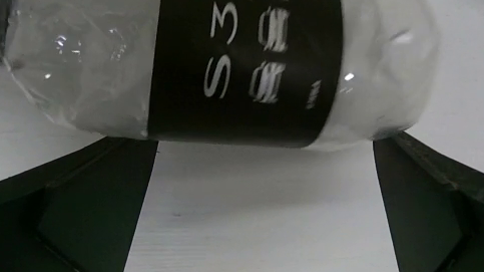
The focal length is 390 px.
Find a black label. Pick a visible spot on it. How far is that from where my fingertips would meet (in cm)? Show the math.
Where the fingertips would meet: pixel (262, 130), depth: about 14.9 cm
Black label: pixel (245, 32), depth: about 9.4 cm
Ahead = object depth - fingertip depth = 9.4 - 14.9 = -5.5 cm
Right of the fingertips: about -0.2 cm
Down from the fingertips: about -2.9 cm
Straight-line distance = sqrt(ahead^2 + right^2 + down^2) = sqrt((-5.5)^2 + (-0.2)^2 + (-2.9)^2) = 6.2 cm
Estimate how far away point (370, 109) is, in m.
0.110
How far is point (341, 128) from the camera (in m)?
0.112
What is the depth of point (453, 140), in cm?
19.9
